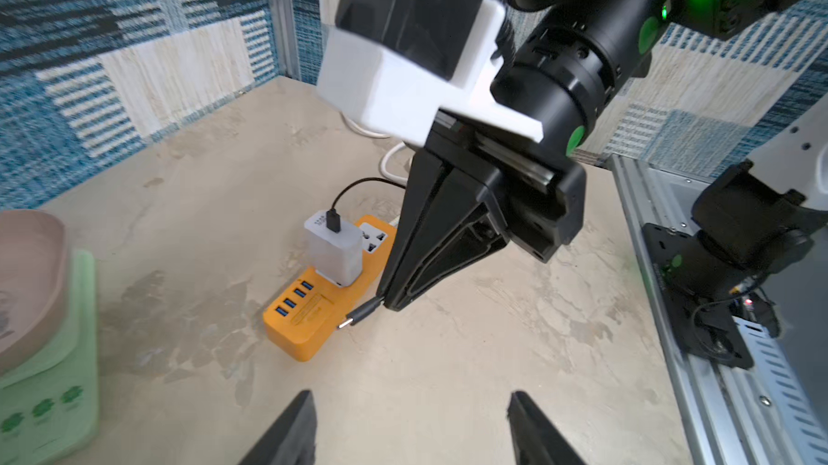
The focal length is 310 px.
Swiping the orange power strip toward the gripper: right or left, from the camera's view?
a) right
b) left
a)
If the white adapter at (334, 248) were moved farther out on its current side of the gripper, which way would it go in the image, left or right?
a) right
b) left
b)
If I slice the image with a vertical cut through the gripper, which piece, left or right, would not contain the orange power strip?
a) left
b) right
b)
